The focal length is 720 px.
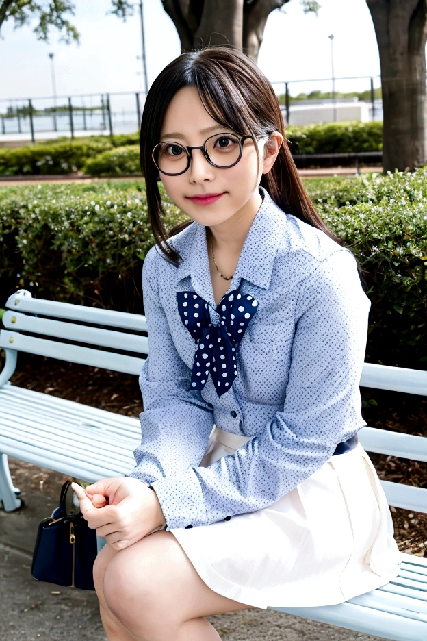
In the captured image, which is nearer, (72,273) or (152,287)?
(152,287)

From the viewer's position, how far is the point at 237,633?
96.9 inches

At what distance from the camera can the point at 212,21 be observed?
208 inches

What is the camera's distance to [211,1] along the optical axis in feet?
17.3

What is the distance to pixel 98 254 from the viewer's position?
12.9ft

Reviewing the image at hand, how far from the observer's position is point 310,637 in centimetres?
242

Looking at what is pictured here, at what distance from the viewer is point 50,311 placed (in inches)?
131

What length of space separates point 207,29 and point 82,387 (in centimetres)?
282

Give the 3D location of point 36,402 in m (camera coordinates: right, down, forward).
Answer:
(-0.80, 0.37, 3.25)

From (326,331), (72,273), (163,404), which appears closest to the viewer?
(326,331)

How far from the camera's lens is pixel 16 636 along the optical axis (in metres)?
2.47

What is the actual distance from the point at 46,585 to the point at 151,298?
1.33 m

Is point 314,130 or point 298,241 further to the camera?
point 314,130

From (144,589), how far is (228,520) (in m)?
0.27

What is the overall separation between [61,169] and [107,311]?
788 inches

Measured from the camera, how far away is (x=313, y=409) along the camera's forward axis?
1768 millimetres

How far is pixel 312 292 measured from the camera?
5.86 ft

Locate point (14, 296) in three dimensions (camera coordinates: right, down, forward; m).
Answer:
(-0.96, -0.11, 3.48)

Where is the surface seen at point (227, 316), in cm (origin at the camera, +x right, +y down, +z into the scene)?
(4, -1, 190)

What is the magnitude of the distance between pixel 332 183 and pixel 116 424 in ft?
8.11

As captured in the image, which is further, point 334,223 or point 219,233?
point 334,223

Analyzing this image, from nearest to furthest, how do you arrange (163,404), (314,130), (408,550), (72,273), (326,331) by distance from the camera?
(326,331)
(163,404)
(408,550)
(72,273)
(314,130)

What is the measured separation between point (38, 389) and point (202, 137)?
10.3ft
